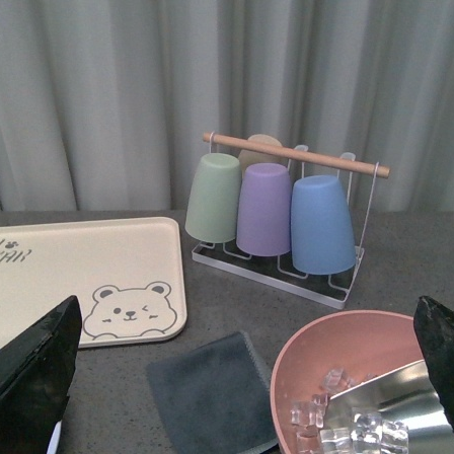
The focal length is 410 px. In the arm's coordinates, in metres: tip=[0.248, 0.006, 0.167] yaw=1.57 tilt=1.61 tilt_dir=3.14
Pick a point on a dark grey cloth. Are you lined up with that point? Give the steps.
Dark grey cloth: pixel (212, 388)
Going straight down, the gripper lands: below the picture
Offset right in the picture: about -0.011 m
Offset up in the picture: about 0.204 m
Picture right, in the arm's axes = (cos(yaw), sin(yaw)) = (cos(1.57), sin(1.57)) = (0.001, 1.000)
Picture up, in the arm's axes = (-sin(yaw), cos(yaw)) = (-1.000, 0.001)
Move = offset right * picture right + offset up * picture up = -0.011 * (0.001, 1.000) + 0.204 * (-1.000, 0.001) = (-0.204, -0.011) m
Target = tip + move = (0.248, 0.006) + (-0.204, -0.011) = (0.044, -0.005) m
Distance to move = sqrt((-0.204)^2 + (-0.011)^2) = 0.204 m
Lined up (within 0.02 m)? 0.204 >= 0.02, so no
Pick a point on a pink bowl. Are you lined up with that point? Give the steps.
Pink bowl: pixel (365, 342)
Going straight down, the gripper lands: below the picture
Offset right in the picture: about 0.138 m
Offset up in the picture: about 0.208 m
Picture right, in the arm's axes = (cos(yaw), sin(yaw)) = (cos(1.57), sin(1.57)) = (0.001, 1.000)
Picture up, in the arm's axes = (-sin(yaw), cos(yaw)) = (-1.000, 0.001)
Move = offset right * picture right + offset up * picture up = 0.138 * (0.001, 1.000) + 0.208 * (-1.000, 0.001) = (-0.208, 0.138) m
Target = tip + move = (0.248, 0.006) + (-0.208, 0.138) = (0.040, 0.144) m
Distance to move = sqrt((-0.208)^2 + 0.138^2) = 0.250 m
Lined up (within 0.02 m)? 0.250 >= 0.02, so no
